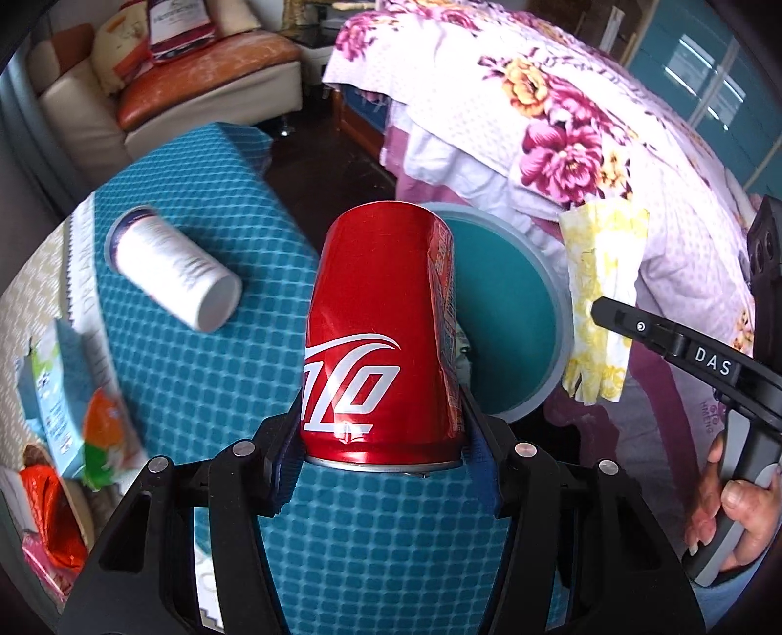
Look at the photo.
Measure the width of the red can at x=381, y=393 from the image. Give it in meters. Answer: 0.052 metres.
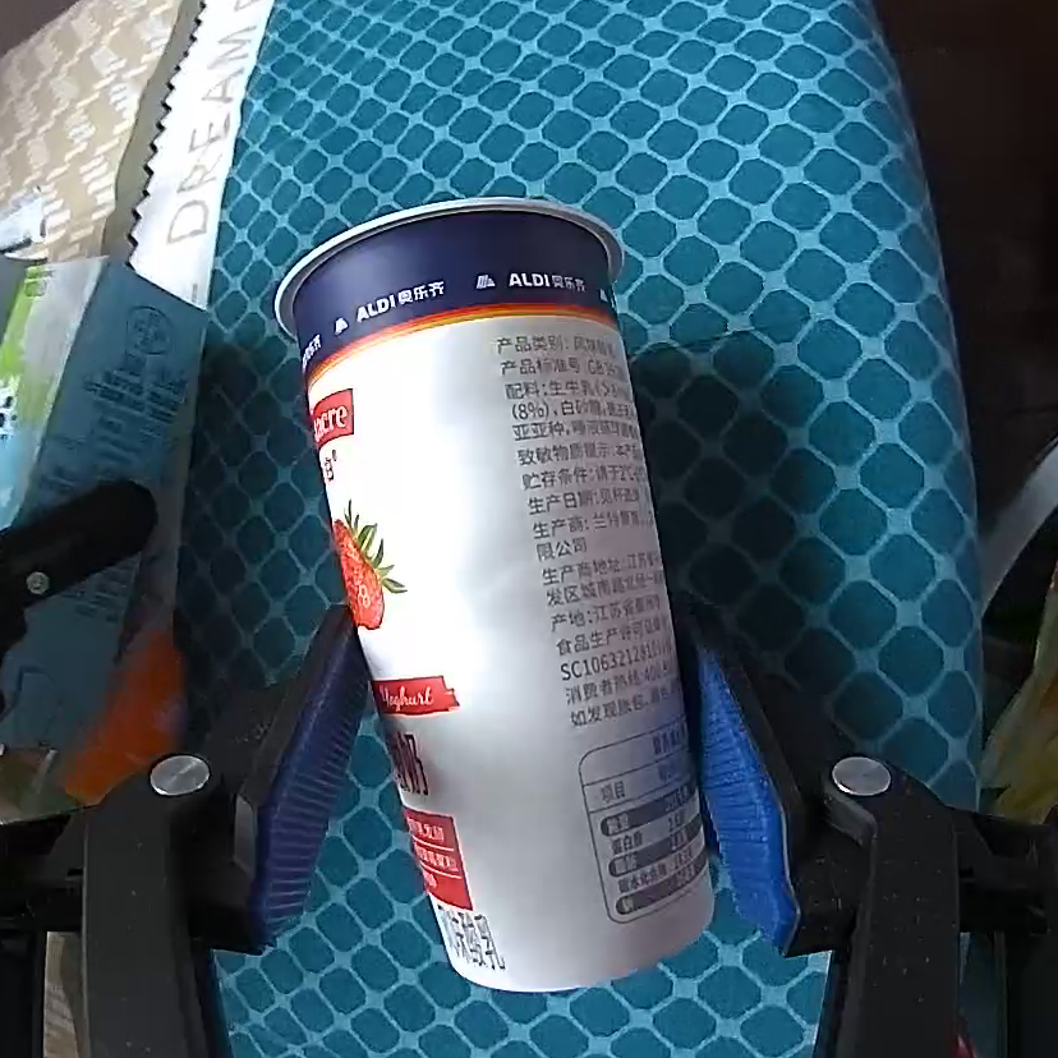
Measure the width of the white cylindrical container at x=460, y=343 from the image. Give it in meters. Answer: 0.044 metres.
